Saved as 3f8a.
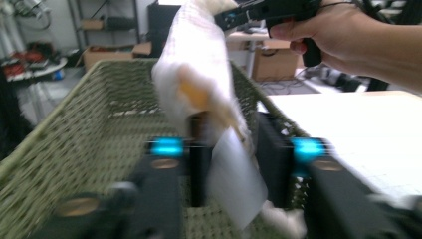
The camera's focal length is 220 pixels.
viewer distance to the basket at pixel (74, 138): 0.27 m.
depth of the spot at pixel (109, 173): 0.31 m.
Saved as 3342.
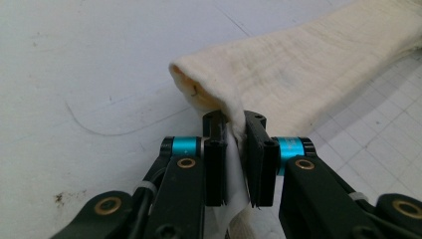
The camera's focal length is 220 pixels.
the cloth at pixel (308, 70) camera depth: 0.16 m.
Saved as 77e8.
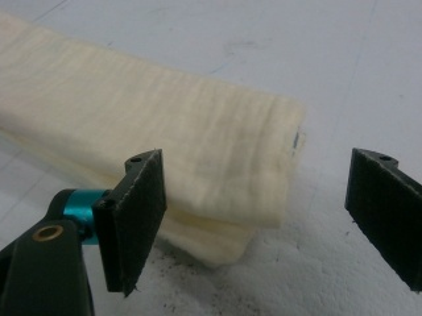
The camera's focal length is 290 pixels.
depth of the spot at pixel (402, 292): 0.11 m.
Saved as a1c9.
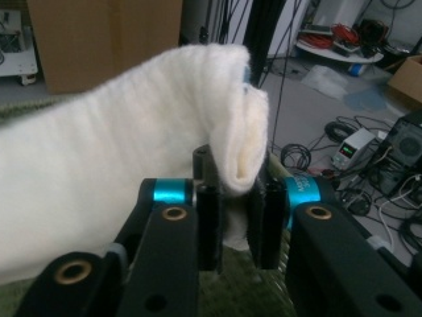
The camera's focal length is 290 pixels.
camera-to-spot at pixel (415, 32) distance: 2.57 m.
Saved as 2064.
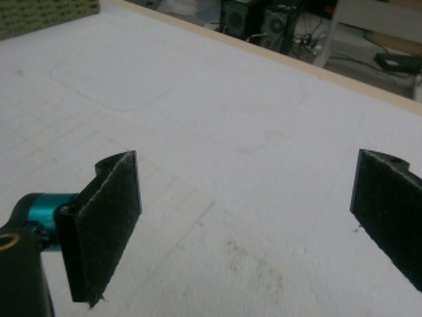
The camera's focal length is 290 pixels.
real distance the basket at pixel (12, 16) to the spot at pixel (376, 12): 1.75 m.
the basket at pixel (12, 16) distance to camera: 0.40 m.
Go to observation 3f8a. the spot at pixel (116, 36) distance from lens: 2.97 m.
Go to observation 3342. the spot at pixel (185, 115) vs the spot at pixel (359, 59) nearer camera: The spot at pixel (185, 115).
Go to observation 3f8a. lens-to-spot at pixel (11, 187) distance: 0.16 m.
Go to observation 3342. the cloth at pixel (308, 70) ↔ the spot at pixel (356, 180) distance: 0.08 m.
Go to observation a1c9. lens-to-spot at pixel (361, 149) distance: 1.40 m.
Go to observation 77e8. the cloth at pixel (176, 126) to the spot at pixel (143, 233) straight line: 0.06 m.
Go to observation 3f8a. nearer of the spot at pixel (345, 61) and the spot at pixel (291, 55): The spot at pixel (345, 61).
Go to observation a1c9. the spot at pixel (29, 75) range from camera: 1.53 m.
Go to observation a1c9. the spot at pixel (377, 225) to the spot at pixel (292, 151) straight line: 0.52 m.
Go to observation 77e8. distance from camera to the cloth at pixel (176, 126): 0.12 m.
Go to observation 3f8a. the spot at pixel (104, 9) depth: 2.76 m.
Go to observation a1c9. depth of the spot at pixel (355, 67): 2.43 m.
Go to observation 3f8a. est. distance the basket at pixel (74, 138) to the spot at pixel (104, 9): 3.12 m.
